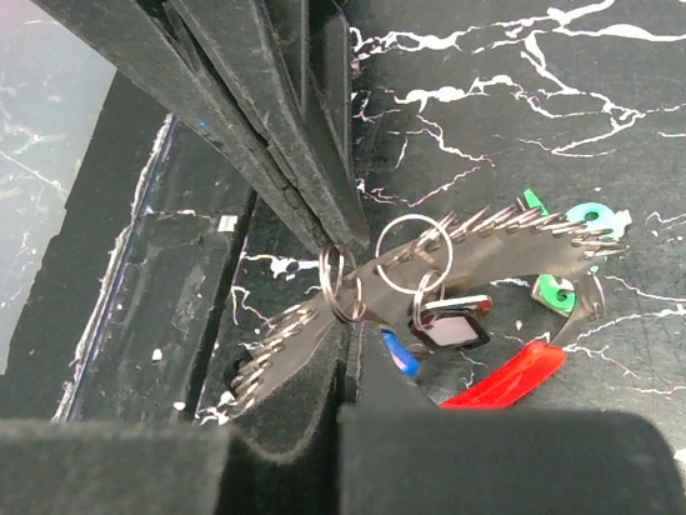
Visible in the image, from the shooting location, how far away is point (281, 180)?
5.49 inches

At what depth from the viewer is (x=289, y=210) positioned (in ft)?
0.46

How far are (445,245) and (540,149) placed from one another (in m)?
0.11

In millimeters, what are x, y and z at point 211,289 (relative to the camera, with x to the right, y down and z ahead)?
(-65, 16, 277)

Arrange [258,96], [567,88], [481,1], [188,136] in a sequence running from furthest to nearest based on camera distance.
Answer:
[188,136] > [481,1] > [567,88] > [258,96]

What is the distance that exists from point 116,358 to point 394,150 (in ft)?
0.57

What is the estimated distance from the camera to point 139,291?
0.29 meters

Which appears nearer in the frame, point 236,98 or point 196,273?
point 236,98

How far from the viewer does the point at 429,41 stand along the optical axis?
281 millimetres

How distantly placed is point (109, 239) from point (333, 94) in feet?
0.64

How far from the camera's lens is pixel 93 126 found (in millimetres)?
347

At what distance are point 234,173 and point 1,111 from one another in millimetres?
203

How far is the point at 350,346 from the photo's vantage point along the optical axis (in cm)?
12.8

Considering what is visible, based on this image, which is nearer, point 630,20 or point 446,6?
point 630,20

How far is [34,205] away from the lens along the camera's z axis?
1.114 ft

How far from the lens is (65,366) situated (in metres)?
0.29

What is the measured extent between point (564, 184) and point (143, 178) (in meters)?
0.23

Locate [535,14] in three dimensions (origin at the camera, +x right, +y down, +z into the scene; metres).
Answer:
(0.096, -0.121, 0.265)

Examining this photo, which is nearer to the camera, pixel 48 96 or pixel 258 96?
pixel 258 96

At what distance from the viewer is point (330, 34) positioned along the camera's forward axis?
16.9 centimetres

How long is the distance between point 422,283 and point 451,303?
13 millimetres

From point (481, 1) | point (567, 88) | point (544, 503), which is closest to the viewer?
point (544, 503)

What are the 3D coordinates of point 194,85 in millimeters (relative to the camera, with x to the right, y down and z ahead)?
(-34, -40, 129)
